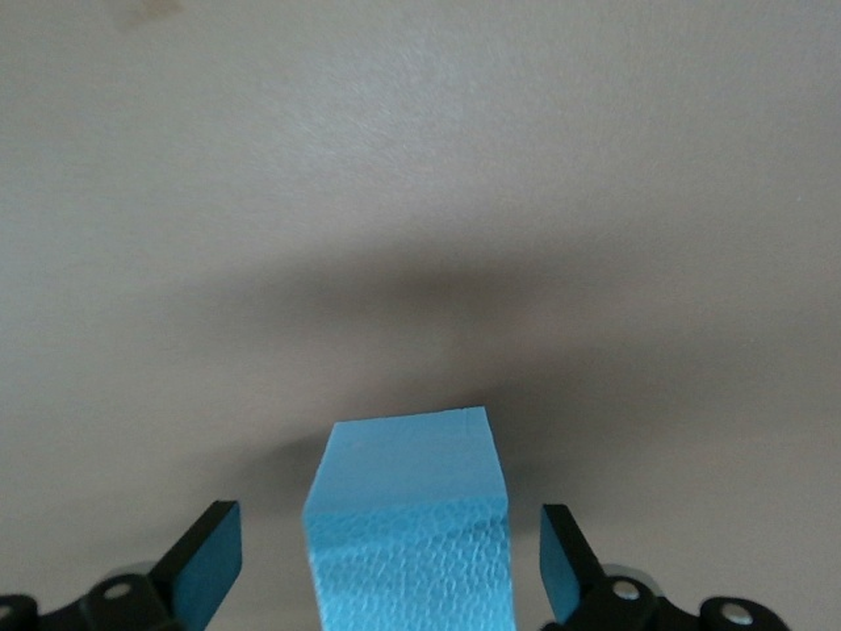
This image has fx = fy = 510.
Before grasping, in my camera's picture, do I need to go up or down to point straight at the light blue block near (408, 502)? It has to go up to point at the light blue block near (408, 502).
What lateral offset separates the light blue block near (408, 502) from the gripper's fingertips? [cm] Around 0.6 cm to the right.
